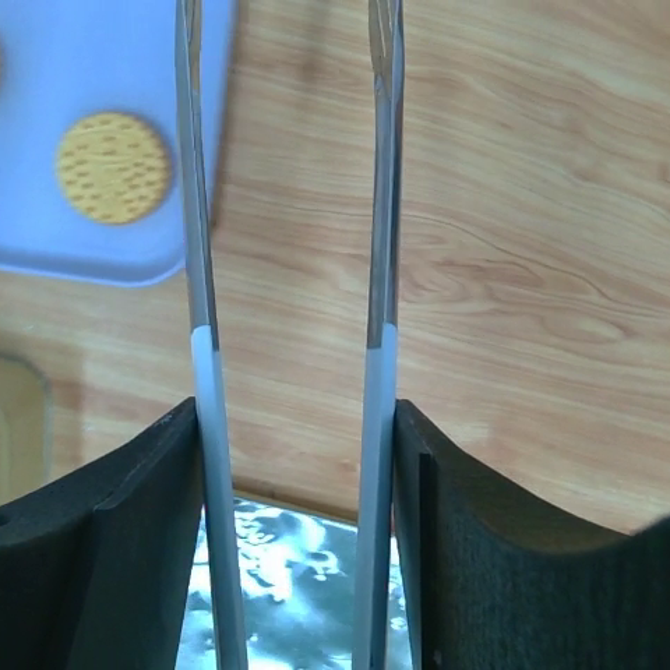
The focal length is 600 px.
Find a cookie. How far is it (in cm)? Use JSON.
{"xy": [112, 150], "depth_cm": 25.8}
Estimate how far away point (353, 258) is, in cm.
28.7
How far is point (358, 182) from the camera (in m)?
0.279
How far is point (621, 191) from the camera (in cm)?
28.6
